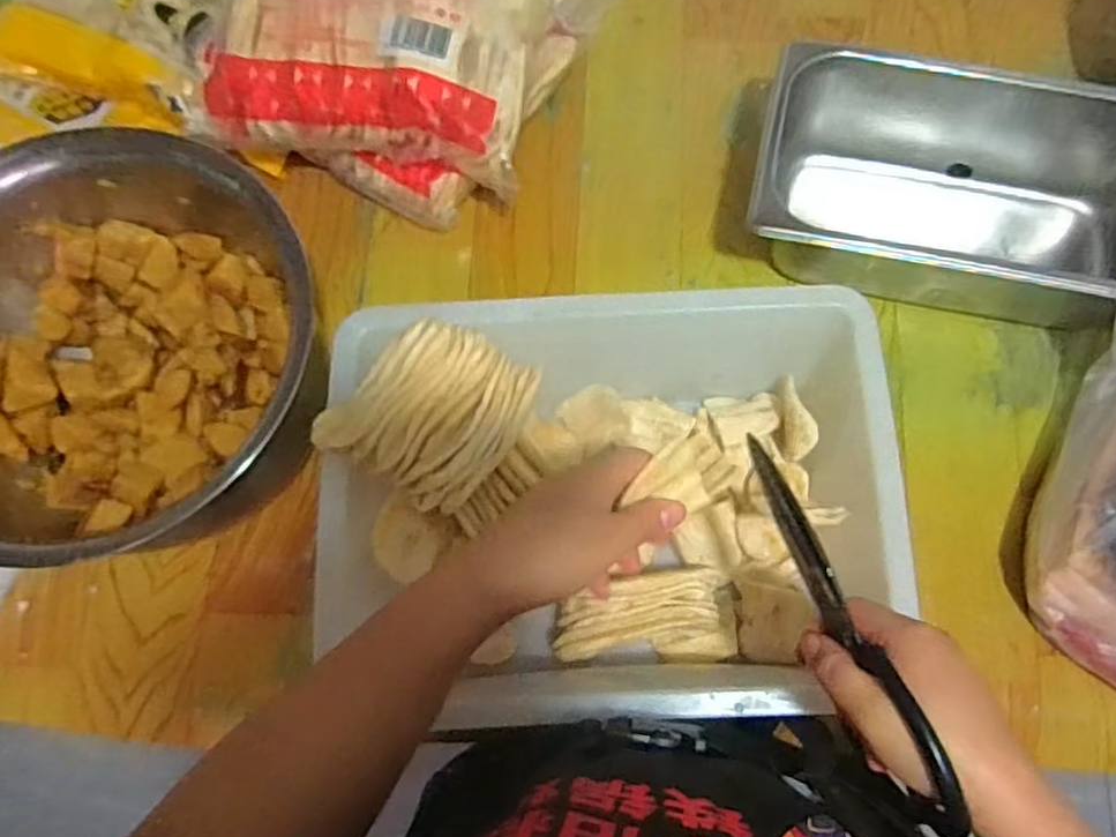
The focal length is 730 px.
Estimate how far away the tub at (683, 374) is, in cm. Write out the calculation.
Edge pixels: (317, 510), (908, 510)
Actual size ≈ 40.4 cm
Size in the image = 908 − 317 = 591 px
Depth = focal length × actual size / size in the image = 730 × 40.4 / 591 = 49.9 cm
